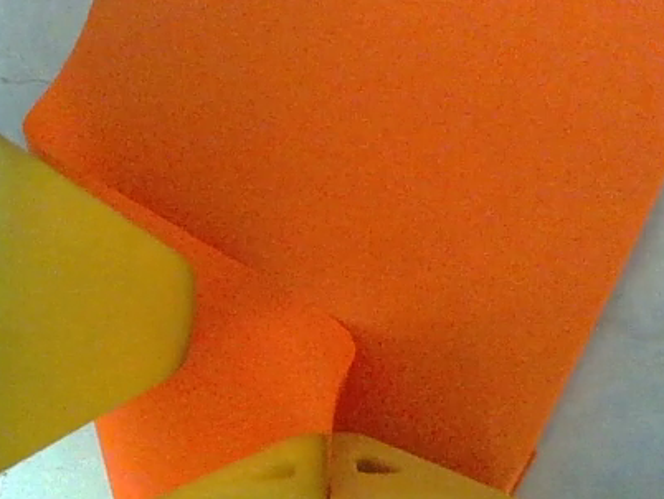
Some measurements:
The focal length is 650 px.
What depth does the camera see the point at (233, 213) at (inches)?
Roughly 4.0 inches.
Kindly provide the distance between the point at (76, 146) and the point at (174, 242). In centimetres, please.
About 2.8 centimetres.
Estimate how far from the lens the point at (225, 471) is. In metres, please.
About 0.079 metres from the camera.
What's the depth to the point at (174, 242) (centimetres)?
Estimated at 10.7 centimetres.
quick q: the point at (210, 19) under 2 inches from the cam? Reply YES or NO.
NO
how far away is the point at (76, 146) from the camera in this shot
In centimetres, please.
About 11.6 centimetres from the camera.
